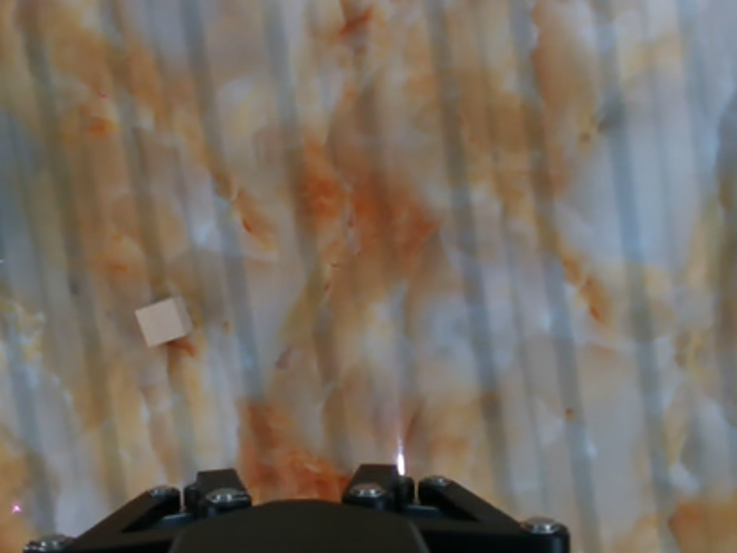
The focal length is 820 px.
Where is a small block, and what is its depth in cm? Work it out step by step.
Position in the image: (163, 320)
Edge pixels: (141, 330), (187, 313)
Apparent span = sqrt((187 - 141)**2 + (330 - 313)**2) = 49 px
Actual span ~ 2.4 cm
Depth = focal length * actual span / apparent span = 820 * 2.4 / 49 = 40.2 cm
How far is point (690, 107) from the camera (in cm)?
40.6
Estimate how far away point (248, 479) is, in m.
0.431
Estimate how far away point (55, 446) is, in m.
0.434
